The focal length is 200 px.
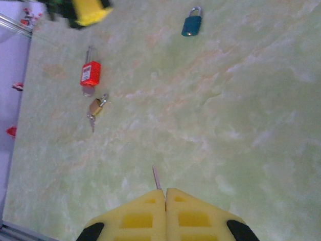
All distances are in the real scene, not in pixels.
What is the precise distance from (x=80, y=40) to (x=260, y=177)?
1.626 feet

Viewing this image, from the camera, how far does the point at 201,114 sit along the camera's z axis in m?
0.254

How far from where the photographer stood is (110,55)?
1.328ft

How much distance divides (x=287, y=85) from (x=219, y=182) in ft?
0.412

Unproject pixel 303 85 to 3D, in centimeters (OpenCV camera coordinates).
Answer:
(14.0, -3.4, 19.2)

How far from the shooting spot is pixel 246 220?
19.9 centimetres

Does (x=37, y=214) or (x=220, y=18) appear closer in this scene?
(x=220, y=18)

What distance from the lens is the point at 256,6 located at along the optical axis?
23.7 centimetres

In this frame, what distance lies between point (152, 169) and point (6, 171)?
67.5cm

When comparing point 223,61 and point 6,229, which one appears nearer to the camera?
point 223,61

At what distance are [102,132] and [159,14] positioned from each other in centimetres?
23.0

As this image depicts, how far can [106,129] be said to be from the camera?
0.366 meters

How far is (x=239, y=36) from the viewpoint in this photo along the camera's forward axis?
0.797 feet

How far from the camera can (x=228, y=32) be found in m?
0.253

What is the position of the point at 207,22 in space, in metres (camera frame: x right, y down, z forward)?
(0.065, -0.136, 0.276)

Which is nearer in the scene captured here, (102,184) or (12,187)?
(102,184)

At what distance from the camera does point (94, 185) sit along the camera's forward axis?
35.5cm

